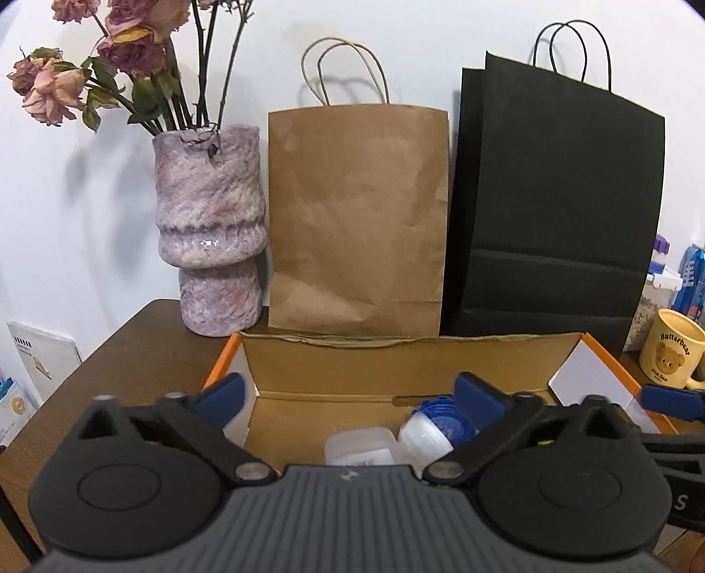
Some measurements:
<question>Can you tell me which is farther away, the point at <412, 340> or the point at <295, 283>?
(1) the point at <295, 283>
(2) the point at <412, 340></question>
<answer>(1) the point at <295, 283></answer>
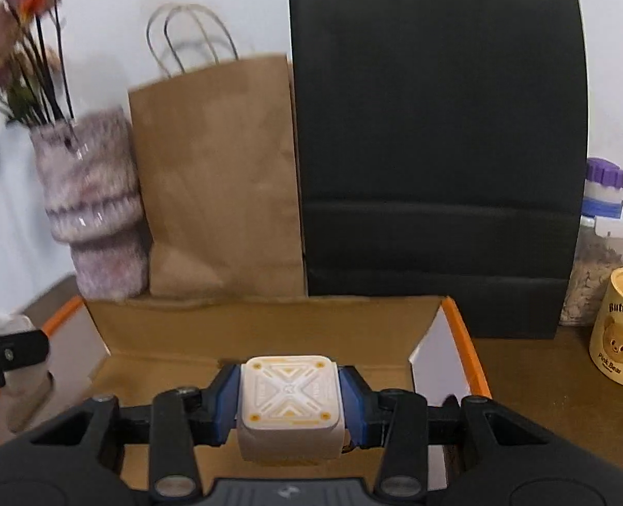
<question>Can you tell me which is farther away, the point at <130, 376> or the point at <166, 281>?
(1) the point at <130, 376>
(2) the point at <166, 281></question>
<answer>(2) the point at <166, 281></answer>
